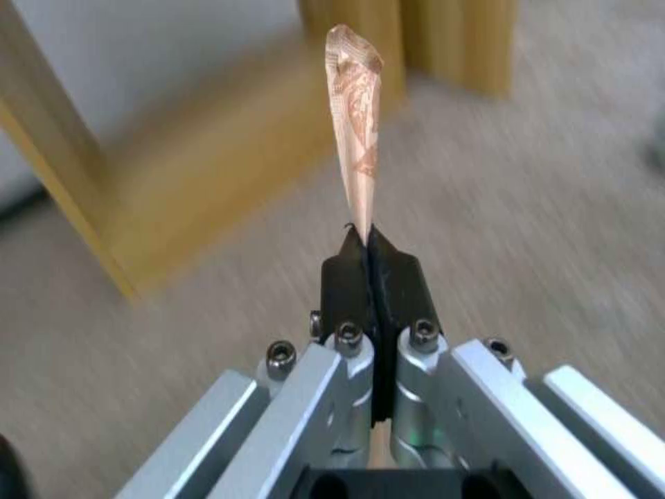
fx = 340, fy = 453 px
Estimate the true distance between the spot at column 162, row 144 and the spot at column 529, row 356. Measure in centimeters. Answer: around 59.8cm
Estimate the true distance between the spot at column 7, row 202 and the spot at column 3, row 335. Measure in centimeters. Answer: around 37.3cm
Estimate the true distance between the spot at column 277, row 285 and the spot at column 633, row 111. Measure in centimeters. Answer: around 54.5cm
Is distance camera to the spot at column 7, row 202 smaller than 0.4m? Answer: no
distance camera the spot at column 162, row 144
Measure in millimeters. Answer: around 587mm
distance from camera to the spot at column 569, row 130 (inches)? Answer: around 19.4in
